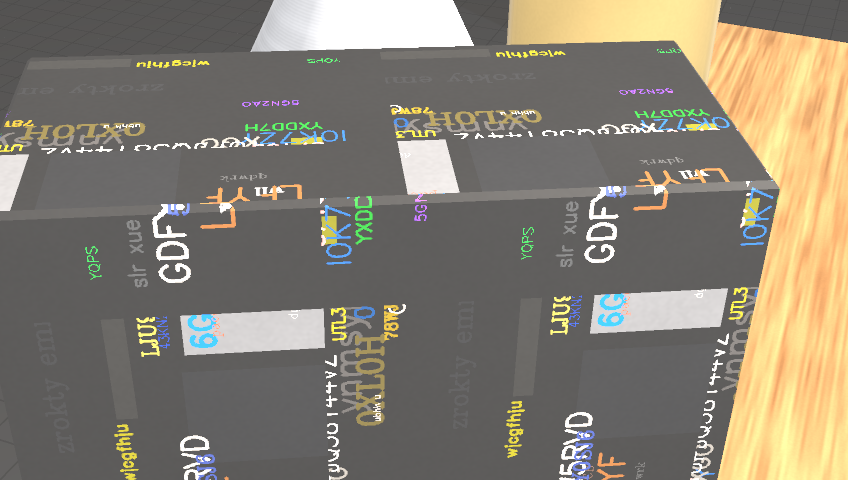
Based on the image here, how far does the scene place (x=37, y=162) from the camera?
14.4cm

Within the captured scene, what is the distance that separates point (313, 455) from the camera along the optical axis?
160 mm

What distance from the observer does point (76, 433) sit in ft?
0.502

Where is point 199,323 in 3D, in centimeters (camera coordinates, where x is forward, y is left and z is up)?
(14.6, 2.8, -1.0)

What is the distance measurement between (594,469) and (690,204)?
1.74 inches

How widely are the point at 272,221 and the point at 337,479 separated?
0.043 m

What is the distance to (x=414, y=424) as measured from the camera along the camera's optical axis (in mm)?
159

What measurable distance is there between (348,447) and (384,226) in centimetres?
3.5

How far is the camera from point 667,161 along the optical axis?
5.82 inches

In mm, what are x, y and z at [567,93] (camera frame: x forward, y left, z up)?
(163, -20, 20)

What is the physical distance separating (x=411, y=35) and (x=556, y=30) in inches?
2.96

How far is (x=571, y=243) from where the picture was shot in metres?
0.145

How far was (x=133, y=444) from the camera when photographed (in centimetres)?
15.5

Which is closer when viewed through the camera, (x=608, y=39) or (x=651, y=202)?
(x=651, y=202)

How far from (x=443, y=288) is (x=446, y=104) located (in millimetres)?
28

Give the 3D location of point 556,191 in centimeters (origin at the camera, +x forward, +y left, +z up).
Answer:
(14.2, -1.6, 0.6)

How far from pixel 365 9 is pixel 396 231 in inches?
2.84

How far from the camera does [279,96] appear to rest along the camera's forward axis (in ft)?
0.528

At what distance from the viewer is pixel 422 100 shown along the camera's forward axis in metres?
0.161

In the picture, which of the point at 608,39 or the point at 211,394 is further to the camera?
the point at 608,39
